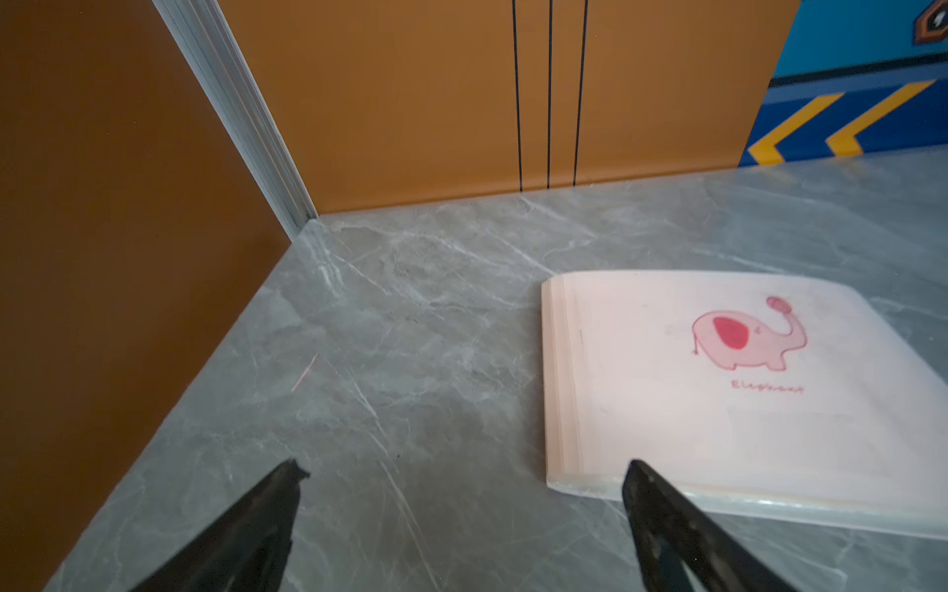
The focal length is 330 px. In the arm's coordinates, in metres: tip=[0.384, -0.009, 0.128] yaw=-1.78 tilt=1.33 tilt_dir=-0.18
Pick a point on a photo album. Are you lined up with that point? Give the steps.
Photo album: at (719, 400)
Spot straight below the gripper: (494, 575)
Offset right in the picture ≈ 0.136 m
Offset up in the picture ≈ 0.065 m
Picture right, in the arm's axes = (cos(yaw), sin(yaw)) = (cos(-1.78), sin(-1.78)) = (-0.208, -0.978)
Picture up, in the arm's axes = (-sin(yaw), cos(yaw)) = (0.978, -0.208)
Move = offset right × picture right + offset up × picture up = 0.136 × (-0.208, -0.978) + 0.065 × (0.978, -0.208) = (0.035, -0.147) m
Goal = tip + move = (0.384, -0.009) + (0.035, -0.147) = (0.419, -0.156) m
Length of the move = √(0.035² + (-0.147)²) = 0.151 m
Lined up (within 0.02 m)? 0.151 ≥ 0.02, so no
